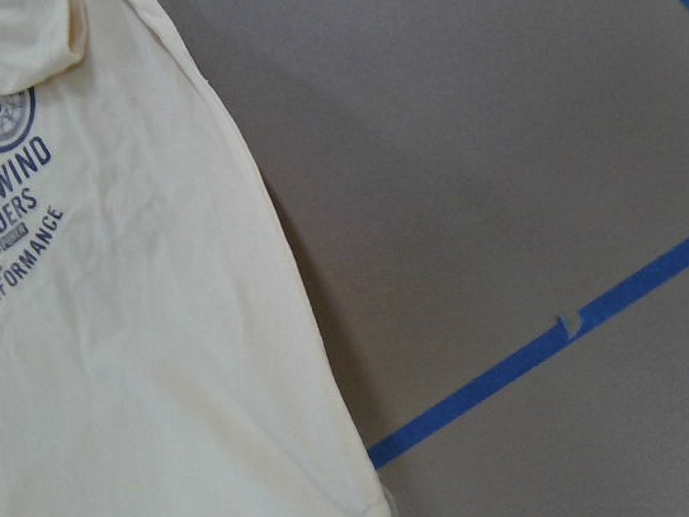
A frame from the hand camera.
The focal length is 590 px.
Please report the distance between the lens and point (193, 117). Answer in inches.
12.2 inches
Please report the distance between the lens and point (622, 513). Answer in inches.
10.4 inches
Please report the distance between the lens and point (665, 229). Answer in inches.
10.4 inches
Please report the distance between the lens and point (514, 146). Answer in inches.
11.0 inches
